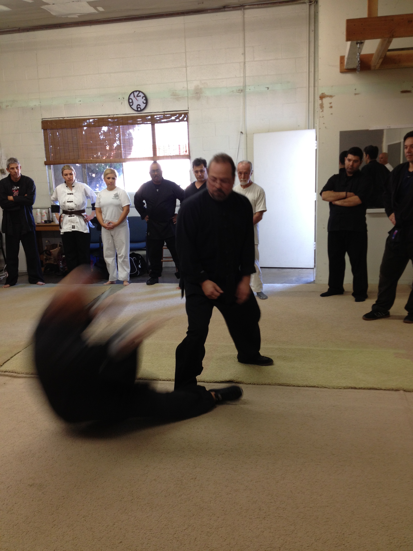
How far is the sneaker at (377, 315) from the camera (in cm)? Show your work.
Opposite edges: (362, 317), (390, 313)
True size across the view ≈ 28.8 cm
Apparent size = sqrt((390 - 362)^2 + (317 - 313)^2) = 28 px
Focal length ≈ 560 px
Depth = focal length * true size / apparent size = 560 * 28.8 / 28 = 576.0 cm
